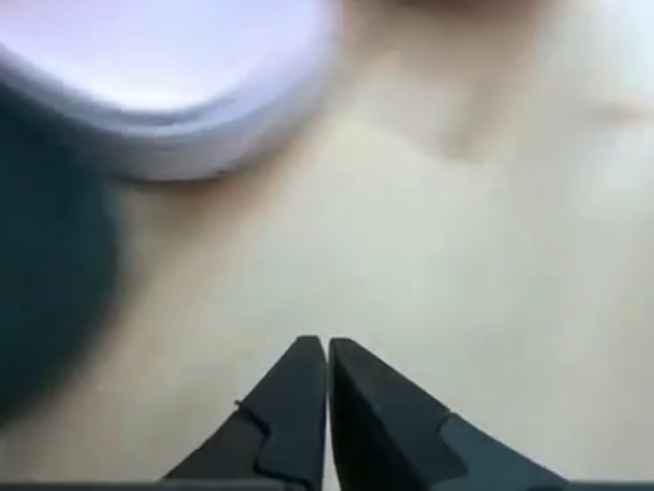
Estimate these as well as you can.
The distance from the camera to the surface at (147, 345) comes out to 0.138 m.
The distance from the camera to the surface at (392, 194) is 0.168 m.
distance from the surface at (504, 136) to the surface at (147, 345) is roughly 0.120 m
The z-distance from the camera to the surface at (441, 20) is 0.202 m.
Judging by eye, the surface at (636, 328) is 0.158 m from the camera.
